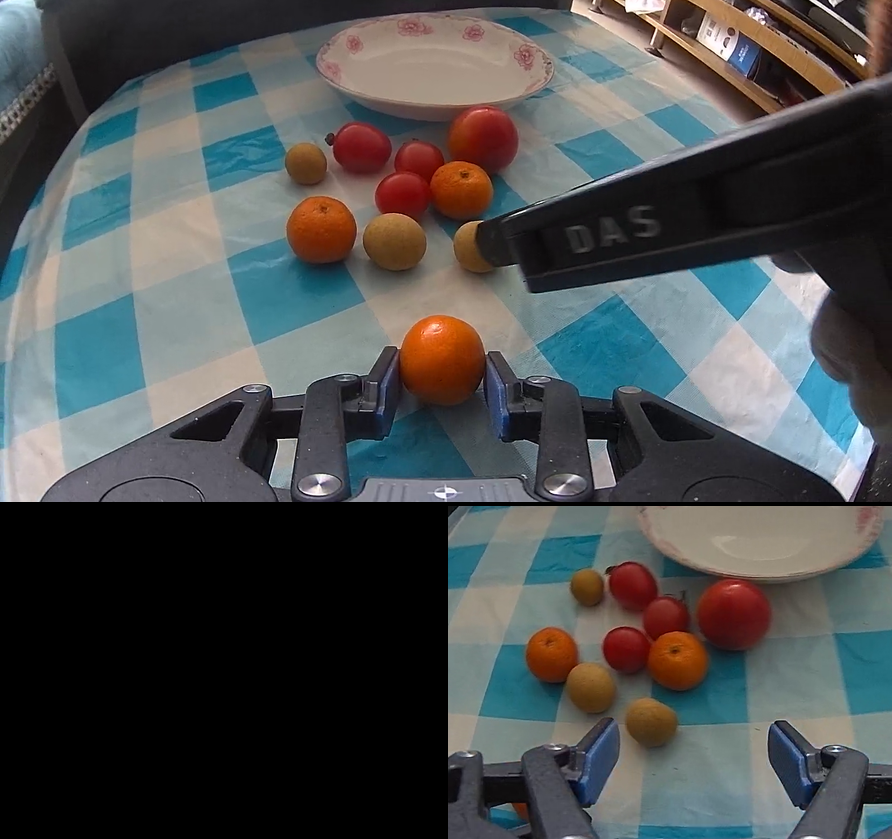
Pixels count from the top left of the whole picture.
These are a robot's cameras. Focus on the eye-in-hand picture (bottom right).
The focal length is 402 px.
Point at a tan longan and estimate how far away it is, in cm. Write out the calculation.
Pixel: (650, 722)
Edges: (626, 709), (673, 736)
Size in the image = sqrt((673 - 626)^2 + (736 - 709)^2) = 54 px
True size: about 2.8 cm
Depth = focal length * true size / size in the image = 402 * 2.8 / 54 = 20.8 cm
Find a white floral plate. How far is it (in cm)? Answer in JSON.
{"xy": [761, 508], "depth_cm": 31.1}
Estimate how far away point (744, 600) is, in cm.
21.7
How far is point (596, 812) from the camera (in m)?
0.188
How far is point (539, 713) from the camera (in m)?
0.226
